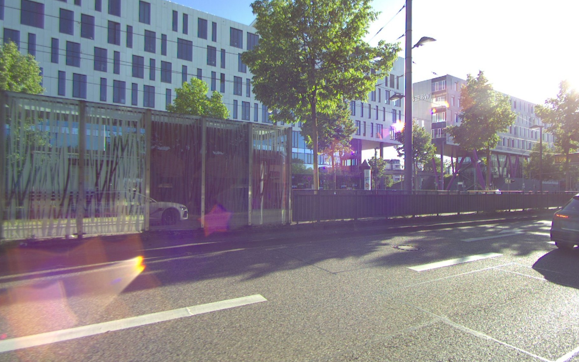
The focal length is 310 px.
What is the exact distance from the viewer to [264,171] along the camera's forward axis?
845cm

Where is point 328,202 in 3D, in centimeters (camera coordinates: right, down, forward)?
(116, 61, 936)

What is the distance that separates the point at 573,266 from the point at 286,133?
6860 mm

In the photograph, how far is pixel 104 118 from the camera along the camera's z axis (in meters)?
7.85

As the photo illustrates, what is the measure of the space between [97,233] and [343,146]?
19444 millimetres

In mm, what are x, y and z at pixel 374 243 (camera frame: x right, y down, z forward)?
(2144, 1514, 7870)

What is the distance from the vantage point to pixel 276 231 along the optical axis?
325 inches

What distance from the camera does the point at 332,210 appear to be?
941 cm

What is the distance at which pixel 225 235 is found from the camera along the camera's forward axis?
24.7 feet

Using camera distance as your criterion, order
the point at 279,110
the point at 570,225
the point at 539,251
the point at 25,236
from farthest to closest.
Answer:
the point at 279,110 → the point at 539,251 → the point at 570,225 → the point at 25,236

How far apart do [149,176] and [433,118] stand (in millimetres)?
81152

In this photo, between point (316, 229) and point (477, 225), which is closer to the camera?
point (316, 229)

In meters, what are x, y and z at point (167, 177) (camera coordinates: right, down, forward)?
(-2.80, -0.07, 7.16)

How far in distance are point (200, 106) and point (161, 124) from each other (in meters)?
11.4

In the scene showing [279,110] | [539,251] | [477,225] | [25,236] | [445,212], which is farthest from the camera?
[445,212]

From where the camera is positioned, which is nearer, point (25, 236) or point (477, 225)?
point (25, 236)

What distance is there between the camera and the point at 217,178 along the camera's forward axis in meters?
7.75

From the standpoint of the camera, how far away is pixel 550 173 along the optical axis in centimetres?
7212

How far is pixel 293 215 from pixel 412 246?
10.4 feet

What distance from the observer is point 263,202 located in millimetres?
8417

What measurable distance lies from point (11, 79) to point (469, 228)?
64.9 ft

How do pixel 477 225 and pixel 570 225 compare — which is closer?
pixel 570 225

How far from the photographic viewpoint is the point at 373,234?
30.1ft
